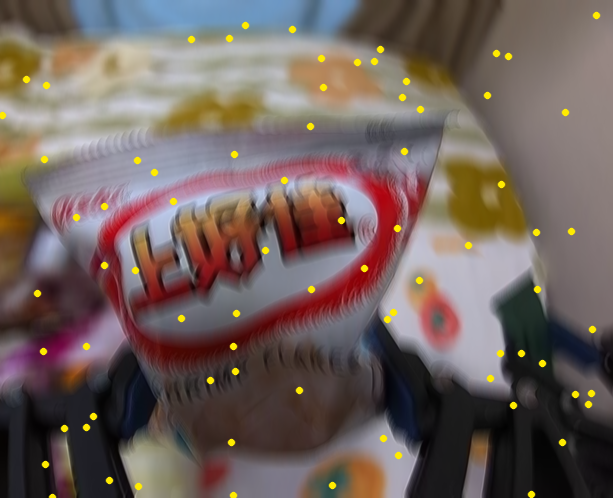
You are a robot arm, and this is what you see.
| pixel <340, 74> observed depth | 90.7cm. |
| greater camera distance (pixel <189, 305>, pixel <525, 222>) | Pixel <525, 222>. |
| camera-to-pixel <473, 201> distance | 72.1cm. |
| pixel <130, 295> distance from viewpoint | 6.2cm. |
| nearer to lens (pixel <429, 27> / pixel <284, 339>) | Pixel <284, 339>. |
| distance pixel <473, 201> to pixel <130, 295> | 82.0cm. |
